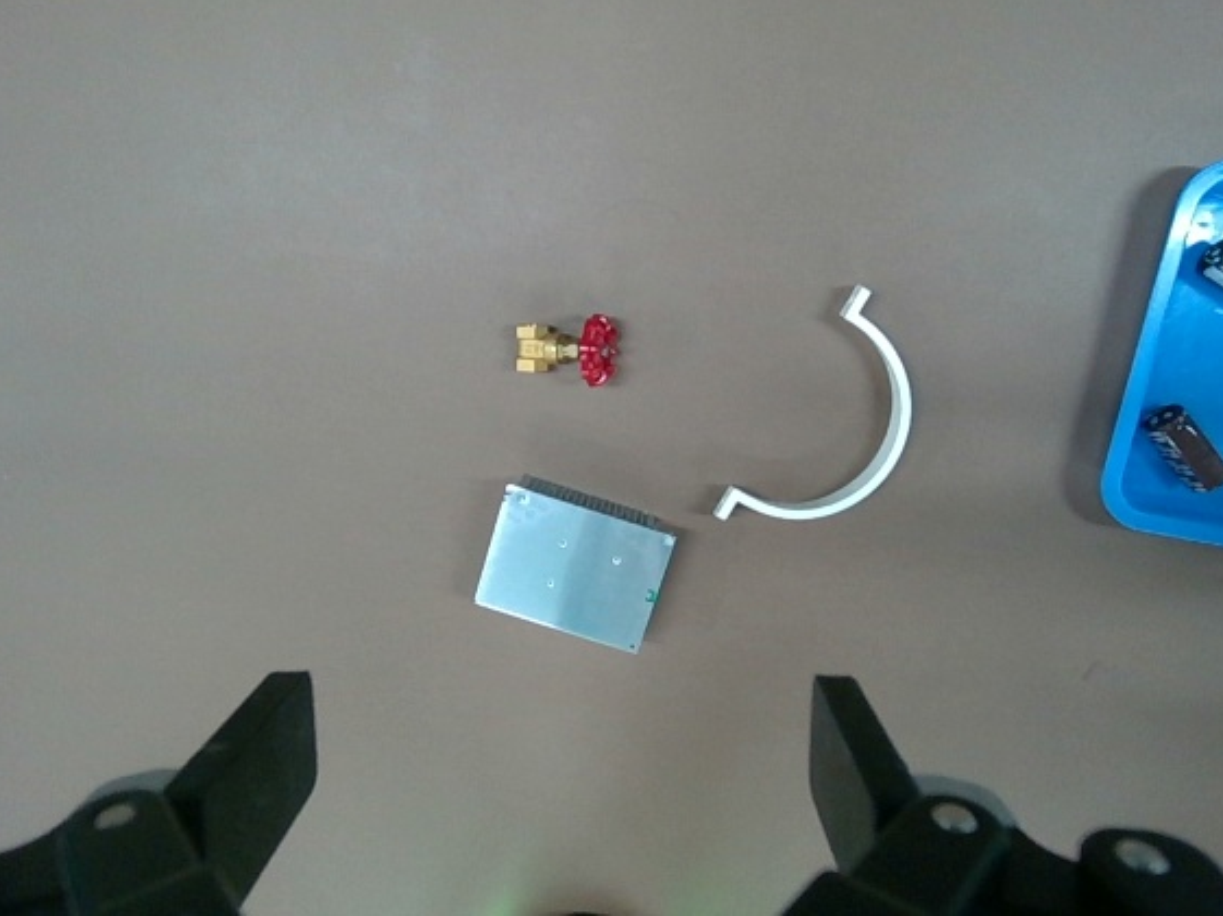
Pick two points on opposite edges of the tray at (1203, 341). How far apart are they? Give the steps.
True size ≈ 26.0 cm
Edge pixels: (1203, 171), (1203, 541)
Size in the image = 541 - 171 = 370 px
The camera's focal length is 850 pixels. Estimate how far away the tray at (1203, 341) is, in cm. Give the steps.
Depth = focal length * true size / size in the image = 850 * 26.0 / 370 = 59.7 cm
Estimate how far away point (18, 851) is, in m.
0.11
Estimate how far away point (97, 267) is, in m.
0.65
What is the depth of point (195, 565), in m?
0.69
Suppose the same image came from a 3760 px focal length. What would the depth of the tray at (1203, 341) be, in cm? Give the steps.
Depth = focal length * true size / size in the image = 3760 * 26.0 / 370 = 264.2 cm
